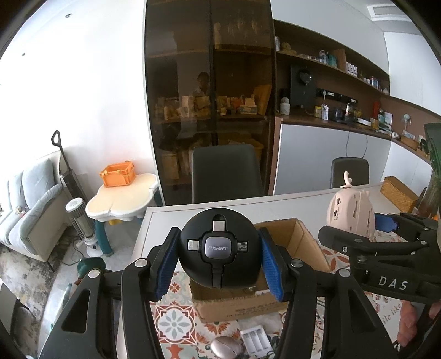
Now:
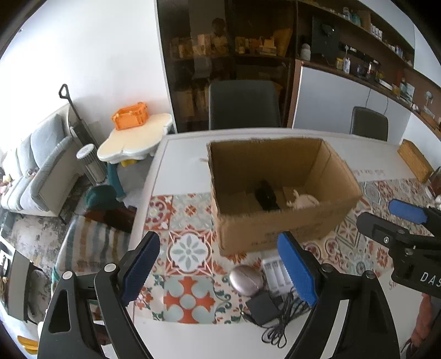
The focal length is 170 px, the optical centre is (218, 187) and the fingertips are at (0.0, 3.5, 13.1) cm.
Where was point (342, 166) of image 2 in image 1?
[313, 245]
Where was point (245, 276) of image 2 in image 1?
[225, 345]
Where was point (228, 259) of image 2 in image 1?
[210, 330]
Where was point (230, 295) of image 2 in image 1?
out of view
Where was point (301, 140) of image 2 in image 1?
[276, 222]
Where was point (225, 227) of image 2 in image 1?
[199, 307]
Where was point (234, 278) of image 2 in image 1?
[216, 346]
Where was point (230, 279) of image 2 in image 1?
[212, 347]
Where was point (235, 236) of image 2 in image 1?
[211, 312]
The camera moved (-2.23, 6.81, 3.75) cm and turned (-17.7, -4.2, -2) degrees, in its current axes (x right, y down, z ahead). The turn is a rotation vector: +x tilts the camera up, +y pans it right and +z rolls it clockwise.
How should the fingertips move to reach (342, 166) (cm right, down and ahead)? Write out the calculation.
Match in image 1: (313, 245)
Lens distortion: too large to triangulate
Depth ≈ 24.0 cm
Right of the camera ≈ 21.8 cm
Down from the camera ≈ -3.7 cm
Offset = (right, down, depth) - fingertips = (21.8, -3.7, 24.0) - (0.0, 3.5, 13.1) = (21.8, -7.2, 10.9) cm
Between the fingers? no
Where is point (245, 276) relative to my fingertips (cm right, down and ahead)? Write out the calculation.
Match in image 1: (225, 345)
Lens distortion: too large to triangulate
Depth ≈ 24.7 cm
Right of the camera ≈ 4.4 cm
Down from the camera ≈ 14.4 cm
Offset = (right, down, depth) - fingertips = (4.4, 14.4, 24.7) - (0.0, 3.5, 13.1) = (4.4, 10.9, 11.6) cm
Between the fingers? no
